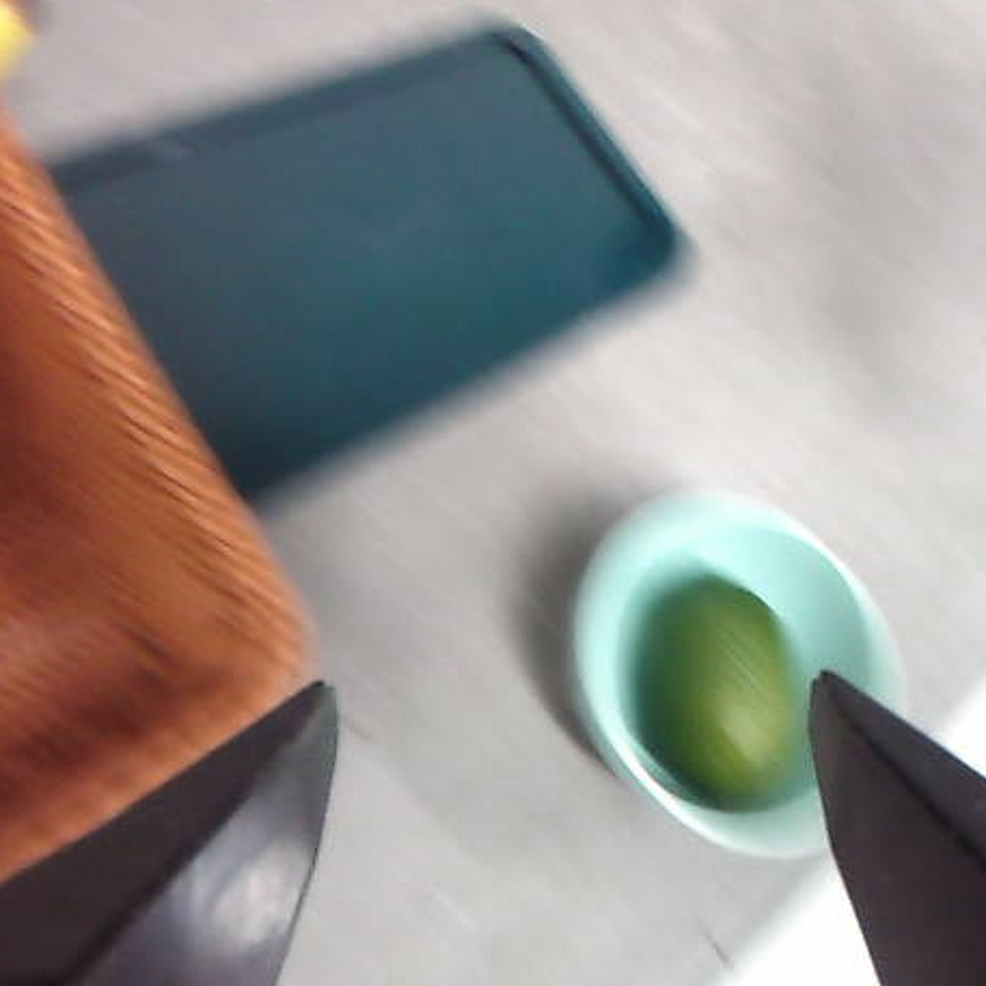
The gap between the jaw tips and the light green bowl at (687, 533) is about 0.264 m.
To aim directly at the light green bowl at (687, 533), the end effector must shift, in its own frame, down.
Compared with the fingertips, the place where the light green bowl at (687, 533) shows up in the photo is higher.
